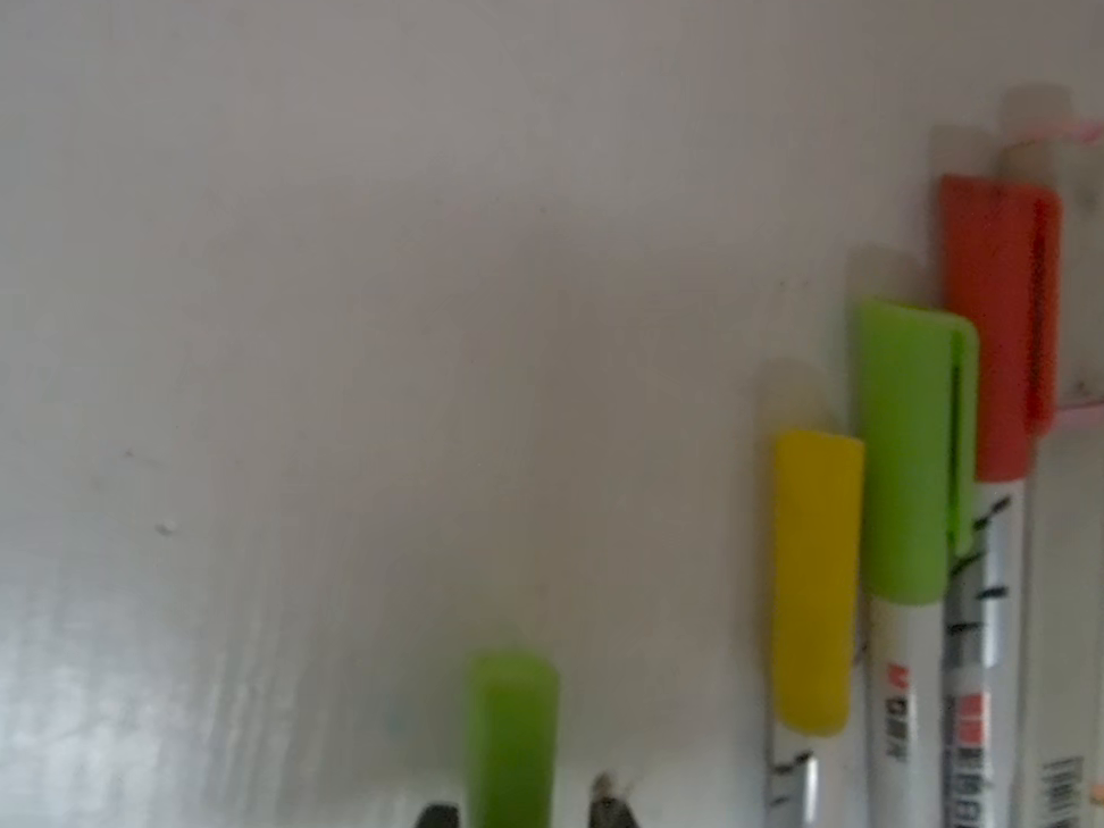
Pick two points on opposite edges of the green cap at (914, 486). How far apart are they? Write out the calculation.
True size ≈ 4.1 cm
Edge pixels: (914, 307), (914, 603)
Apparent size = 603 − 307 = 296 px
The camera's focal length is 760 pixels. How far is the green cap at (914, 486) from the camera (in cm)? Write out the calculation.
Distance from the camera = focal length × true size ÷ apparent size = 760 × 4.1 ÷ 296 = 10.5 cm
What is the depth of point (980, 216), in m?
0.107
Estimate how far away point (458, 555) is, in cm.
10.6
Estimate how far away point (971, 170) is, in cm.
11.4
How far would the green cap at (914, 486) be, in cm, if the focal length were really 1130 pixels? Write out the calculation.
Distance from the camera = focal length × true size ÷ apparent size = 1130 × 4.1 ÷ 296 = 15.7 cm
